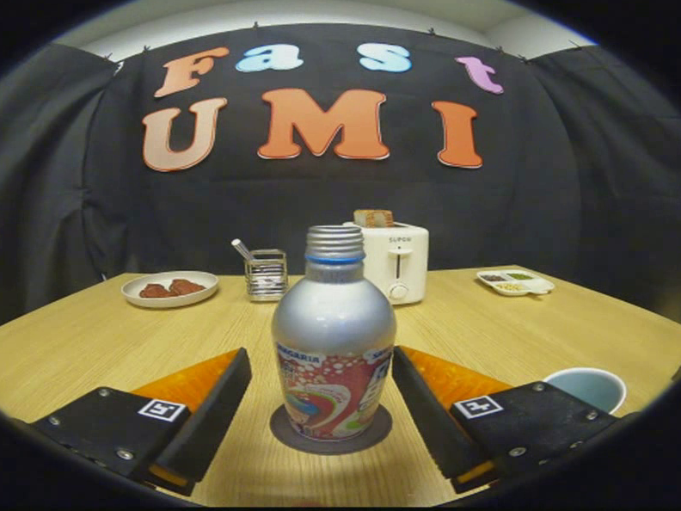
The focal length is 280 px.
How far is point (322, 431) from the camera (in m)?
0.140
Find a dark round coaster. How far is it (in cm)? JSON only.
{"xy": [371, 436], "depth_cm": 15.2}
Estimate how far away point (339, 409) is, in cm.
13.0
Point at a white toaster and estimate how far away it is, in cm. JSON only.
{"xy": [395, 264], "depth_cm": 38.6}
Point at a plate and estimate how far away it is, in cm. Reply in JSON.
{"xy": [199, 277], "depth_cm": 54.7}
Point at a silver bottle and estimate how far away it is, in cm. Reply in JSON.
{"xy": [334, 327], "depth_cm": 11.8}
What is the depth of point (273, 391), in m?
0.216
